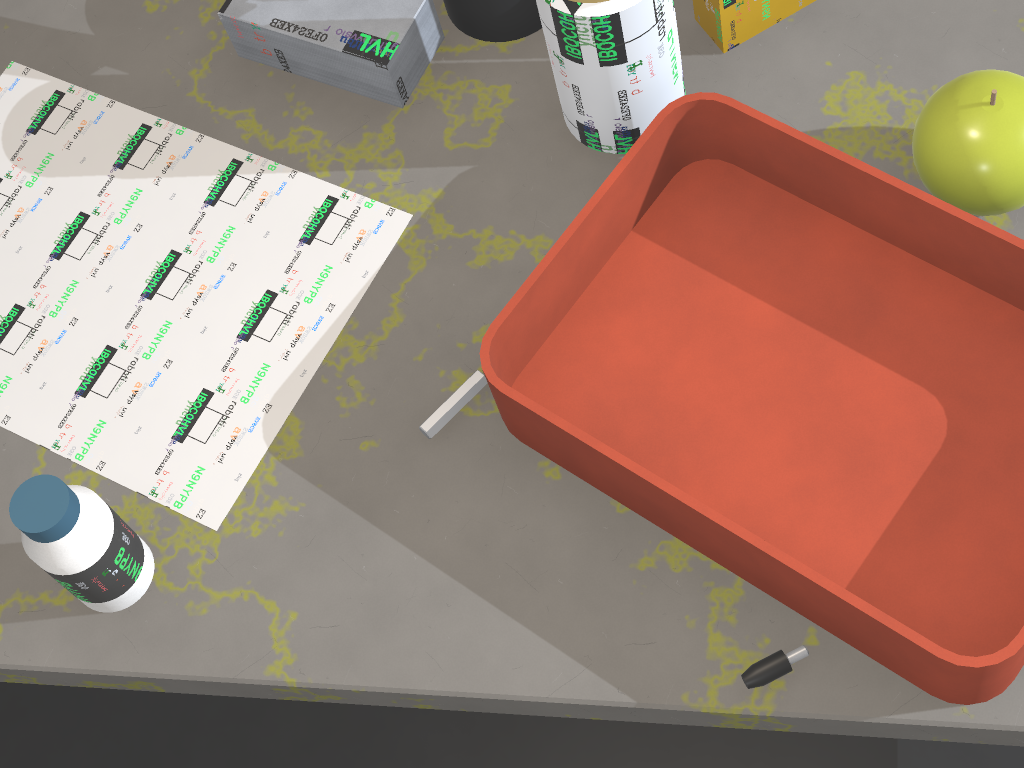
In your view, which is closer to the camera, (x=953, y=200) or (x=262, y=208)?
(x=953, y=200)

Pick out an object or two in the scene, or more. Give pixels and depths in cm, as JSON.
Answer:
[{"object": "bottle", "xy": [81, 543], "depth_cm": 80.5}]

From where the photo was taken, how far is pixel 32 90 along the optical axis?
1.034m

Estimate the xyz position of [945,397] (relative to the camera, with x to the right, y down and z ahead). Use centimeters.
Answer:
(21.7, 0.7, 83.8)

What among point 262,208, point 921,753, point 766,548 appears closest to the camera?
point 766,548

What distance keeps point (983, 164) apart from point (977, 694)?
26.1cm

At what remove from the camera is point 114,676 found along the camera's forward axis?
85.4 cm

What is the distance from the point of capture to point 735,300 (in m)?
0.883

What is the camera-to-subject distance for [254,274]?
94.5cm

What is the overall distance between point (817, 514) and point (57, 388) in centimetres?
42.3

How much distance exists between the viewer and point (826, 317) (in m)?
0.870

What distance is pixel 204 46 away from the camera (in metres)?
1.027

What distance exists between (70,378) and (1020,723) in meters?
0.532

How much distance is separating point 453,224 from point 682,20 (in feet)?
0.602

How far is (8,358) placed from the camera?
94.8 centimetres

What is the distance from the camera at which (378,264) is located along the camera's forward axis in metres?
0.934

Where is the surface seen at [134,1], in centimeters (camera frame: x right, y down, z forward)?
(-23.7, -24.0, 105.3)

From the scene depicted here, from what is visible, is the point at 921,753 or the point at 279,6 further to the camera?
the point at 921,753
